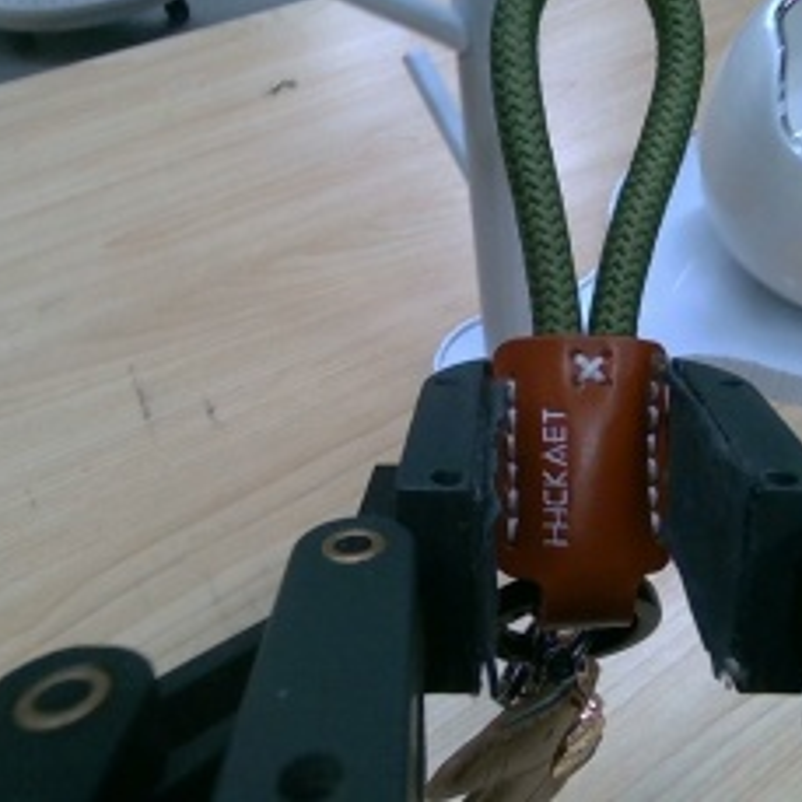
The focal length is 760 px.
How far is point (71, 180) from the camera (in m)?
0.370
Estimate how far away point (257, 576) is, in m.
0.231
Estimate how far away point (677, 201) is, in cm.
33.1
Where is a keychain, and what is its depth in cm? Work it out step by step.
Location: (586, 471)
Edges: (491, 374), (666, 389)
Apparent span = sqrt((666 - 491)^2 + (389 - 374)^2) = 176 px
Actual span ≈ 2.3 cm
Distance from the camera = focal length * actual span / apparent span = 760 * 2.3 / 176 = 9.9 cm
